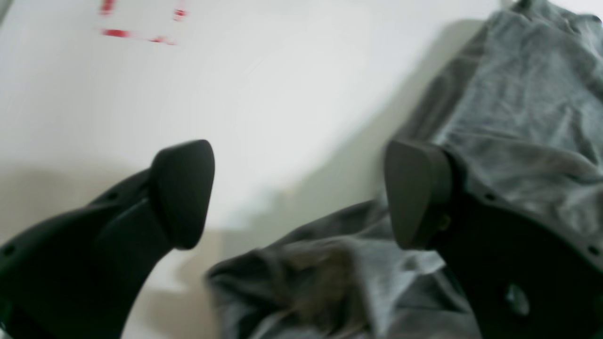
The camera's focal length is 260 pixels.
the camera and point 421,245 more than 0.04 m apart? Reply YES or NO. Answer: YES.
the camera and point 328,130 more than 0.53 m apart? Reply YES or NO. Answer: NO.
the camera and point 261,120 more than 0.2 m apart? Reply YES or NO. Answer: YES.
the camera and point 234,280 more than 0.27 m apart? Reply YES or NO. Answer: NO.
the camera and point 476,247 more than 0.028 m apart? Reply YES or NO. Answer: YES.
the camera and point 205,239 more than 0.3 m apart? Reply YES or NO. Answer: NO.
